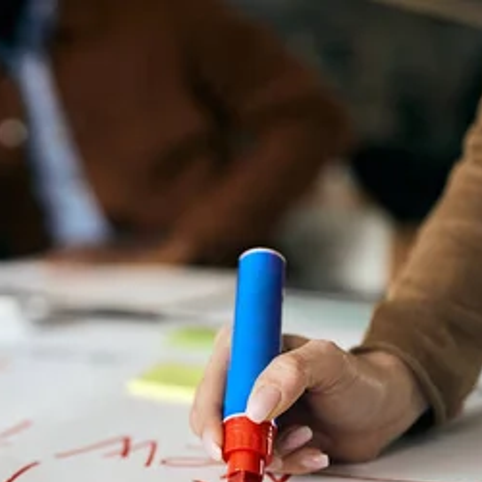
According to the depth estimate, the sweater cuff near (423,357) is 27.6in from the camera.
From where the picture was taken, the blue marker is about 25.4in away.
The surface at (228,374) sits 25.8in from the camera.
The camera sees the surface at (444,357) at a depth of 27.8in.
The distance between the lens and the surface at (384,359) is 27.3in.
